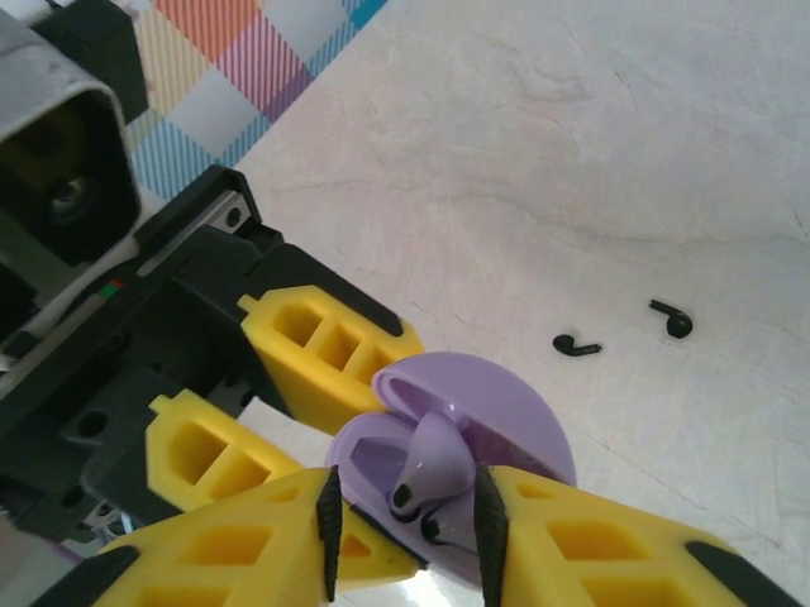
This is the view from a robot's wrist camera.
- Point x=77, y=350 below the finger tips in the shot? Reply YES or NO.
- NO
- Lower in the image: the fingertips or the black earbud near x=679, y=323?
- The fingertips
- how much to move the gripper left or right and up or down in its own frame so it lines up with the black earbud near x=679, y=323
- Right by 18 centimeters, down by 8 centimeters
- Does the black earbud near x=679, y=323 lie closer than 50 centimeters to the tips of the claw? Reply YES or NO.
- YES
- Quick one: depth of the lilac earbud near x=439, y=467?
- About 10 centimeters
